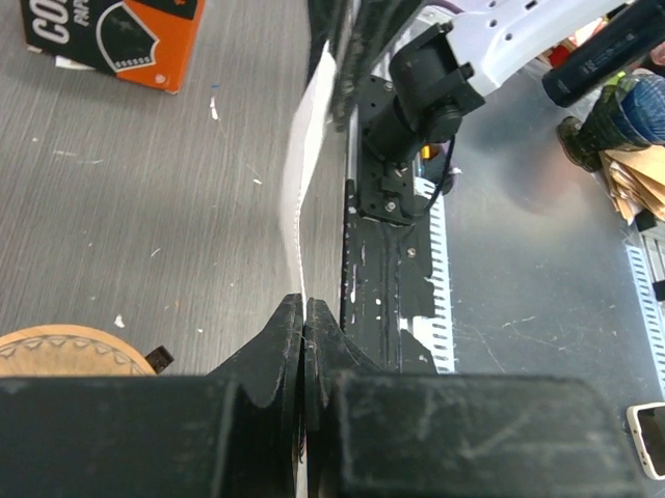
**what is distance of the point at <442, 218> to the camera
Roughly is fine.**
54 centimetres

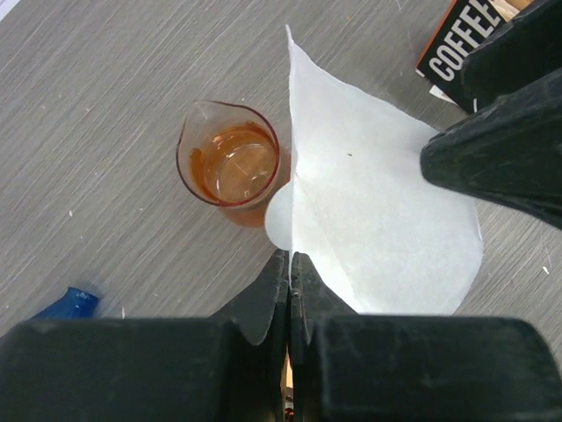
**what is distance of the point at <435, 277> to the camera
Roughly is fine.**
15 centimetres

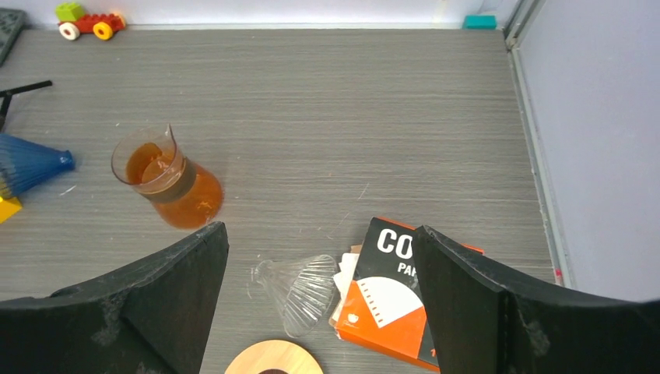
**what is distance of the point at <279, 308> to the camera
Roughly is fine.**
40 centimetres

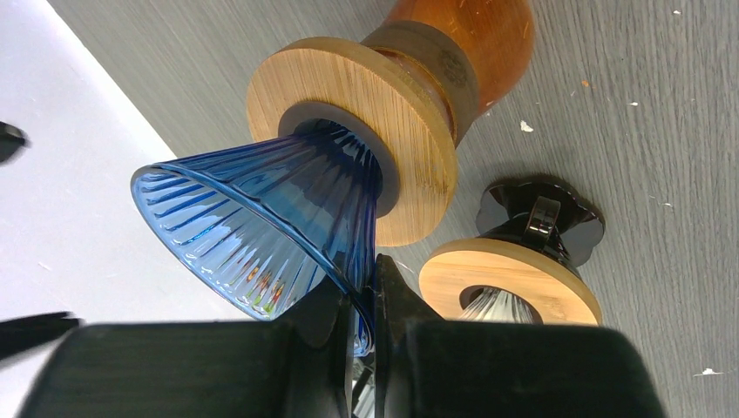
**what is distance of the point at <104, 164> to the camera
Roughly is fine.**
53 centimetres

